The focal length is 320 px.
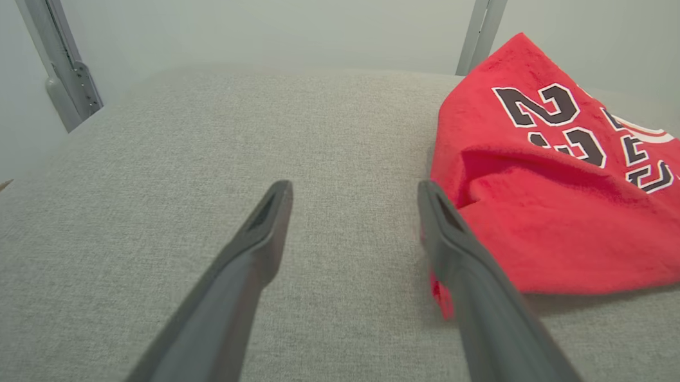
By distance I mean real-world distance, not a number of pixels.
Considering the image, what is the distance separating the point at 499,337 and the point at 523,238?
15.9 cm

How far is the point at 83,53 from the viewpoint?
0.758 meters

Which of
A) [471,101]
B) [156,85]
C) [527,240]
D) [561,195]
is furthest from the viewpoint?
[156,85]

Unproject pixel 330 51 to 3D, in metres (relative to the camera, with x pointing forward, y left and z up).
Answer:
(0.765, 0.023, 0.350)

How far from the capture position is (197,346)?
0.060 metres

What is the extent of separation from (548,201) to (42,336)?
0.324m

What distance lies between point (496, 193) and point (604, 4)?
0.831m

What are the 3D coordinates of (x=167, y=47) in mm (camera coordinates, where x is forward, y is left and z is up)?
(753, 428, 357)

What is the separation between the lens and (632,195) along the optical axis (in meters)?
0.225

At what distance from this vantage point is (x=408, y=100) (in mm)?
390

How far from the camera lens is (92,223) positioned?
227mm

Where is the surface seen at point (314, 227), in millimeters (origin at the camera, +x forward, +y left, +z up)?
(233, 18, -27)

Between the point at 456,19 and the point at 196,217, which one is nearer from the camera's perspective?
the point at 196,217

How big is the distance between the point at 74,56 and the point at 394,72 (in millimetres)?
801

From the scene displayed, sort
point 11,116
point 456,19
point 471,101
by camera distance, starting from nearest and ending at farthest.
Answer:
point 471,101
point 11,116
point 456,19

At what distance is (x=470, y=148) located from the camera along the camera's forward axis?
0.721 feet

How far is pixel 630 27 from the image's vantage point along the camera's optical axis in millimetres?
718

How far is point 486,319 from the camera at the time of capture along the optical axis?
0.206ft

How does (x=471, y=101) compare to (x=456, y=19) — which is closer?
(x=471, y=101)

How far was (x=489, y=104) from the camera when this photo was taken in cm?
25.7

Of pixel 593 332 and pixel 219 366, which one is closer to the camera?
pixel 219 366

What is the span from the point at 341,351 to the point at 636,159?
0.946ft

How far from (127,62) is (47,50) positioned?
0.161 m
